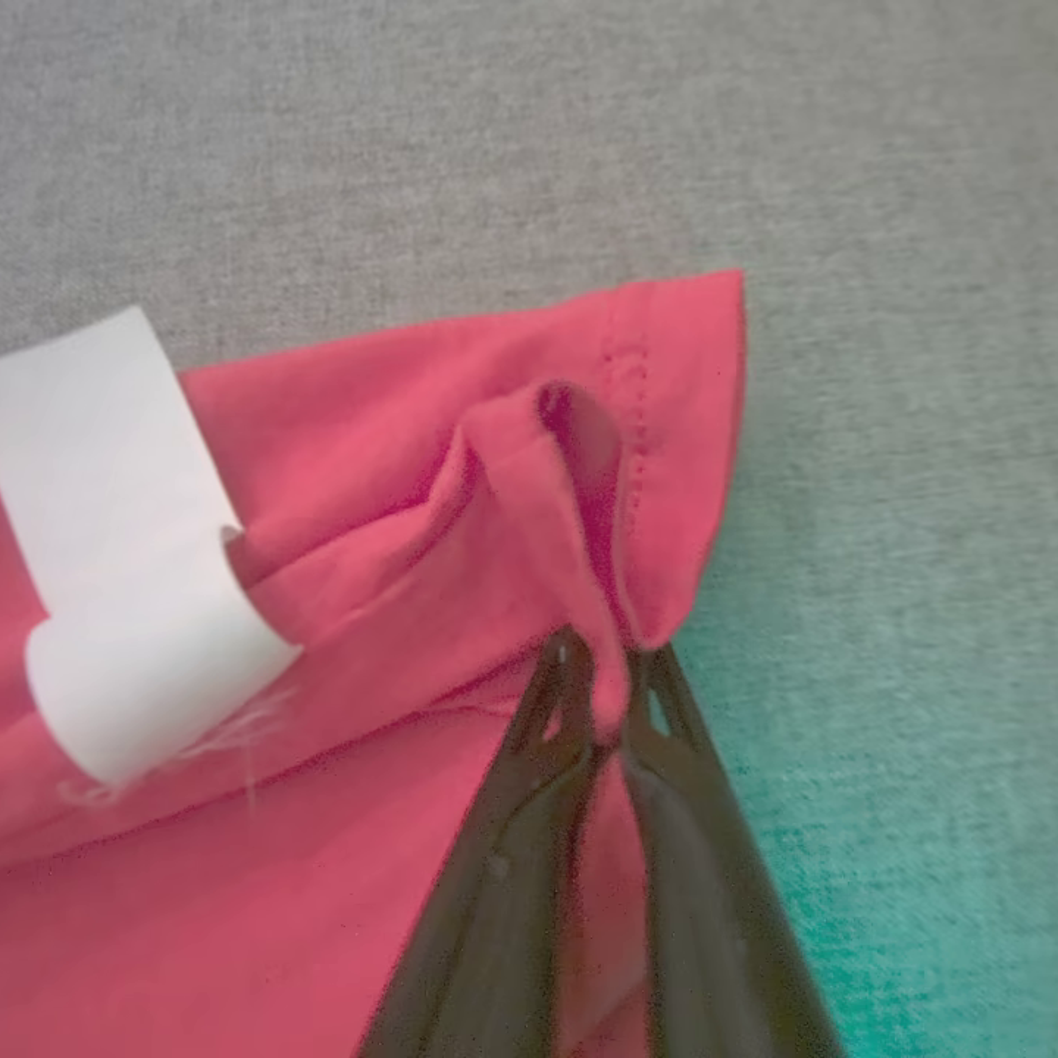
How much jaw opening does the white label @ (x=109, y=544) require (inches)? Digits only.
1.0
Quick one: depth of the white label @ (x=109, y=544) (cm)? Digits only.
9.1
